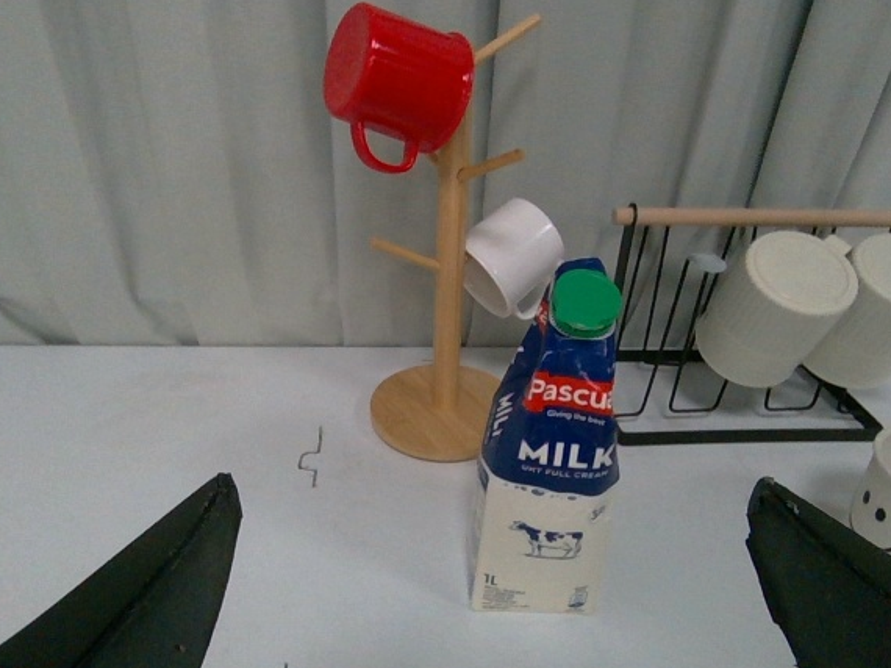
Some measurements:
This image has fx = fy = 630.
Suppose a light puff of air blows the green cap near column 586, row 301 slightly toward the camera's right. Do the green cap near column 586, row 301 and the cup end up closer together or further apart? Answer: Further apart
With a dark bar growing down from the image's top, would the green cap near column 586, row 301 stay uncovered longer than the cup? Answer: Yes
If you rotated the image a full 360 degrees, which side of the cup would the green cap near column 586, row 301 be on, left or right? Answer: Right
